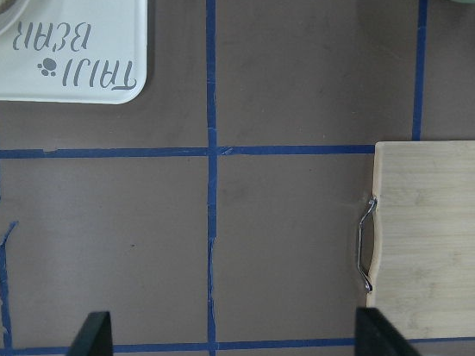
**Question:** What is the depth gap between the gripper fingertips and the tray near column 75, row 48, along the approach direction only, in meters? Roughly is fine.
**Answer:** 0.29 meters

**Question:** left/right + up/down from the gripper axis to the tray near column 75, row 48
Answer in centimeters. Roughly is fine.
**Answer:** left: 15 centimeters / up: 16 centimeters

